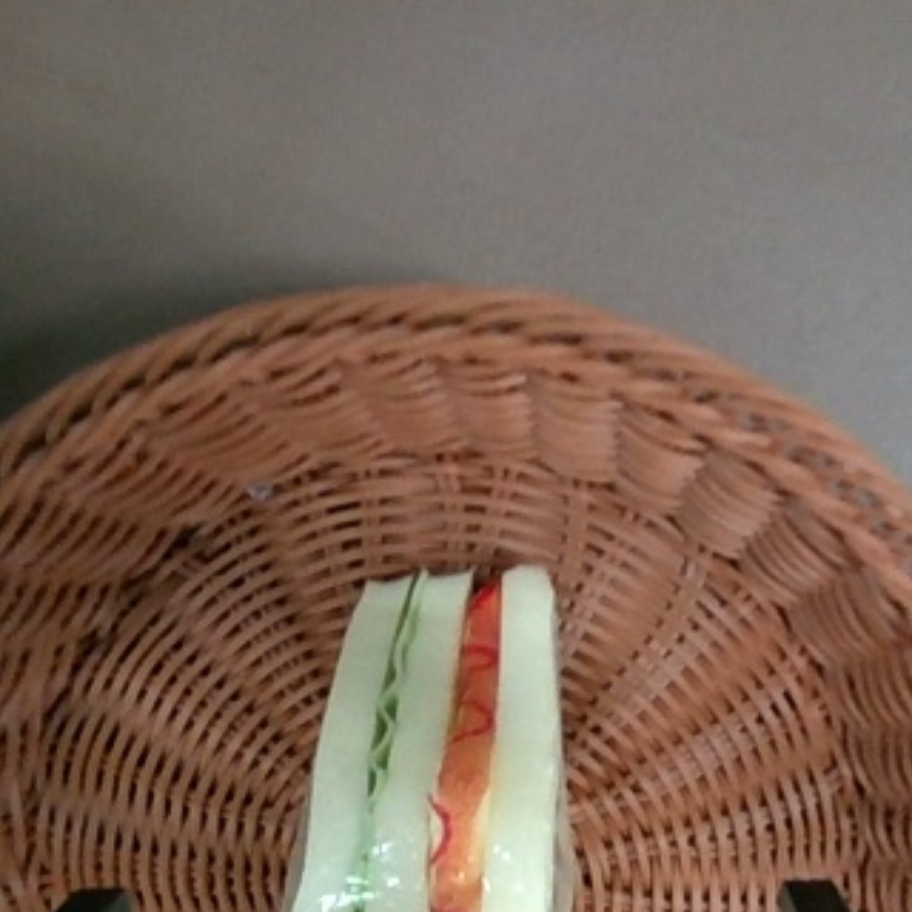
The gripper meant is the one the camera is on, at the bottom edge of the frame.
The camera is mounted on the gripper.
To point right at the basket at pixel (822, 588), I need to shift 6.4 centimetres to the right and 2.6 centimetres up.
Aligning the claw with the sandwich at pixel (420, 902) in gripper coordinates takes 2.2 centimetres to the left and 2.3 centimetres down.
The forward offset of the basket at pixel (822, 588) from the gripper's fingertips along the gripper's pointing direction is 9.8 centimetres.
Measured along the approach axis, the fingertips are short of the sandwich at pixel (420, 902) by 4.4 centimetres.
